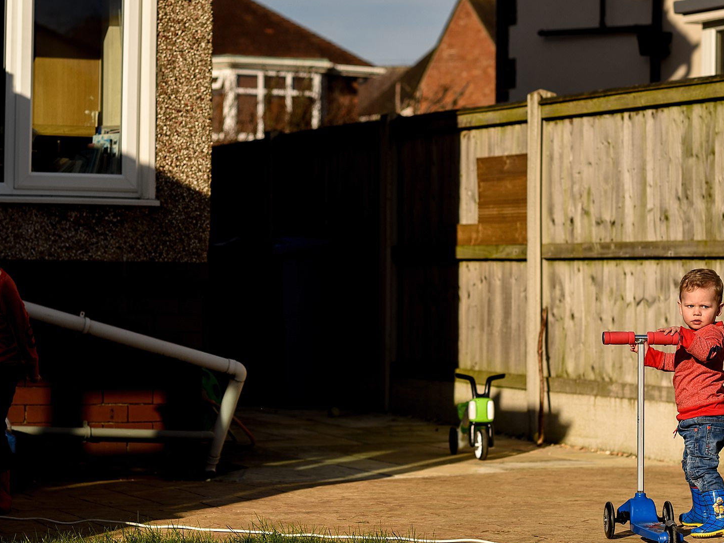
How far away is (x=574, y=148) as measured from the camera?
18337mm

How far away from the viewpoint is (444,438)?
1910 cm

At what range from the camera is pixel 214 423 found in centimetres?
1514

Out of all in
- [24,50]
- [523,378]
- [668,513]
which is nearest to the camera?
[668,513]

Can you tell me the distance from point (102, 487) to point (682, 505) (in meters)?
3.51

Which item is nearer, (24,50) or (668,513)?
(668,513)

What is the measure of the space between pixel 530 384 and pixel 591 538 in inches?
303

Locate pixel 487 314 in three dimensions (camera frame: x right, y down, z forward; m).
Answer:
(1.11, 0.38, 19.85)

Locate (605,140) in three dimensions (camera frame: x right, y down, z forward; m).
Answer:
(1.94, -1.04, 17.79)

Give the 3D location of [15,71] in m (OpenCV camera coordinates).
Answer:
(-2.31, -1.34, 14.97)

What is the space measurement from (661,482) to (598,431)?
293cm

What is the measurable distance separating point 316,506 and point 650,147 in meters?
5.59

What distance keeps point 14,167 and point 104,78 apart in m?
1.08

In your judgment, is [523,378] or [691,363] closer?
[691,363]

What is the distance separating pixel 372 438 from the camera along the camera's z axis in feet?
62.0

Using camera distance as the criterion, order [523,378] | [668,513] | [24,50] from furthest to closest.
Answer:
[523,378], [24,50], [668,513]

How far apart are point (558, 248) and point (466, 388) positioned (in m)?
2.21

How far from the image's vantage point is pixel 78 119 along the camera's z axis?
15.4 metres

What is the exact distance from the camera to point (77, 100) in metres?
15.4

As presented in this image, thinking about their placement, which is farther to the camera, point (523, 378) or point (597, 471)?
point (523, 378)

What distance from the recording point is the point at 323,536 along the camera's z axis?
34.4 feet

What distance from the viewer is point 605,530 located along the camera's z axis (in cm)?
1097

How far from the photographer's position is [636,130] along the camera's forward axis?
1732 centimetres
